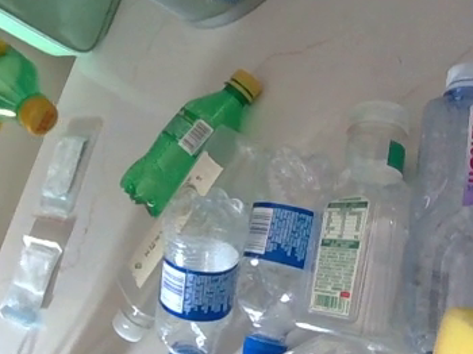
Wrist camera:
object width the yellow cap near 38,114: 1 inch
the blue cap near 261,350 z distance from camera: 14 inches
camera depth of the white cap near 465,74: 13 inches
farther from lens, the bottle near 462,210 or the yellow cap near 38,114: the yellow cap
